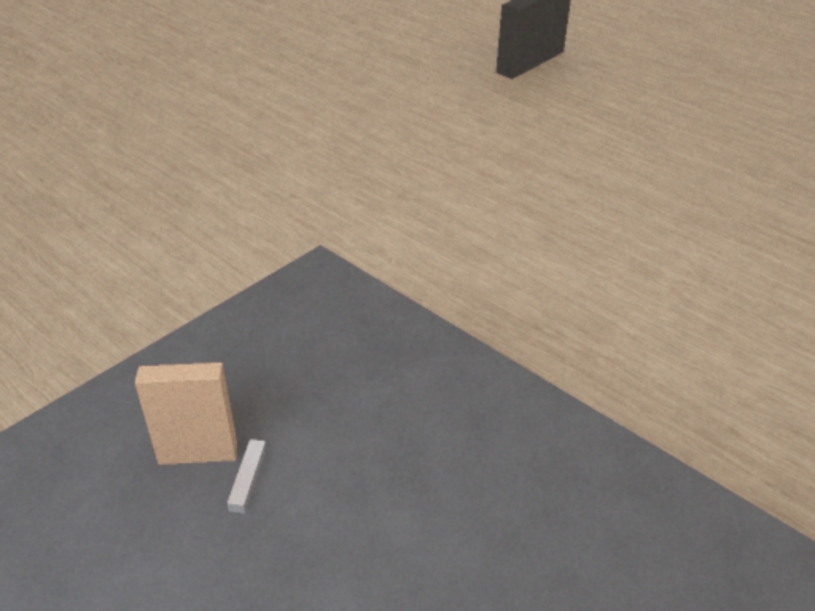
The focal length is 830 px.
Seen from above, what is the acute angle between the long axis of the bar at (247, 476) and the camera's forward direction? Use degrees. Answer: 7°
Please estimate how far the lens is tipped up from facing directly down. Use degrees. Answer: 49°
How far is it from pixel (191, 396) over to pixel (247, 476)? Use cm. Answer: 10.2 cm
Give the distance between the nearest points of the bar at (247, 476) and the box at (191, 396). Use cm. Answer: 1.1 cm
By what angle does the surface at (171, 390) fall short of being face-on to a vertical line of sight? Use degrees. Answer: 90°
